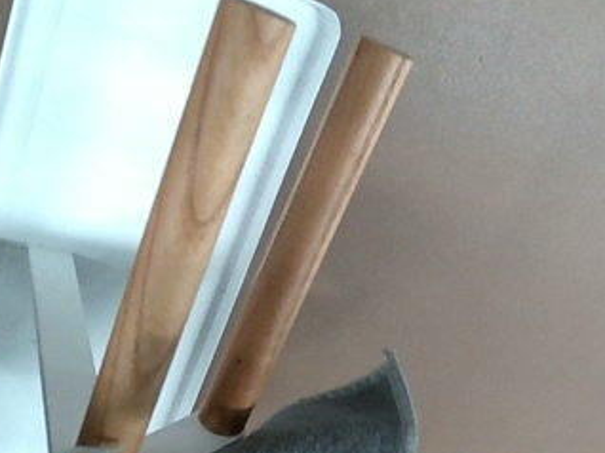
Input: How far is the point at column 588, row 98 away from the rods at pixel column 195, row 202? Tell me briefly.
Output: Best guess: 24.6 cm.
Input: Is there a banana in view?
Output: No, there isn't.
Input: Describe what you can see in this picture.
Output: Two wooden handle-like pieces lie at a slant, one of them over a shiny white tray-like object with rounded corners. A grey piece of fabric pokes in at the bottom, and there are pale strips at the lower left. The surface on the right is plain and brownish.
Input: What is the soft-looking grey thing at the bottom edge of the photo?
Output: It looks like a piece of grey cloth.
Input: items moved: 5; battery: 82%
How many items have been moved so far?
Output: 5 items
